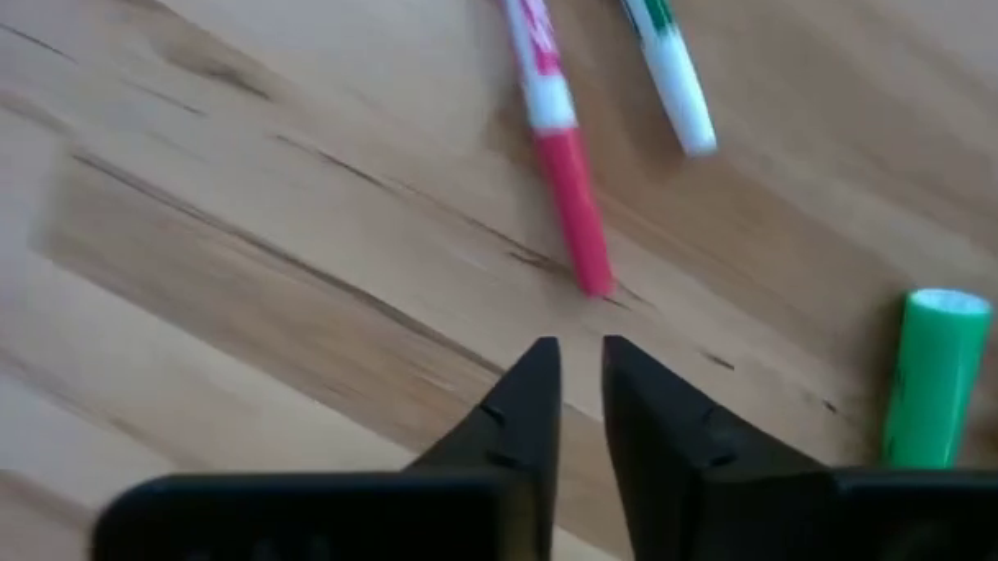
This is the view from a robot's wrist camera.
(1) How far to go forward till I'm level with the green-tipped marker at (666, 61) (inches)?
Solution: about 1.7 in
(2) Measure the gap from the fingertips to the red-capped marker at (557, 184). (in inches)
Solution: about 2.1 in
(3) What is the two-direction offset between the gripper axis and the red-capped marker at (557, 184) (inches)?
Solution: left by 0.1 in; up by 1.0 in
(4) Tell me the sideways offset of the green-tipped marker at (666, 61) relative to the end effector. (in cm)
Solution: right by 2.3 cm
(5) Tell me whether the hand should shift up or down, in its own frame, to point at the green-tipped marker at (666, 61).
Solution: up
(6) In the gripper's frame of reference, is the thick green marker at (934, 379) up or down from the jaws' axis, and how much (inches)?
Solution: down by 1.0 in
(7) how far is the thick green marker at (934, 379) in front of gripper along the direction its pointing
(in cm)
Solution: about 3.2 cm
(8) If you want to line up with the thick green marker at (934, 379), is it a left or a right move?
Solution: right
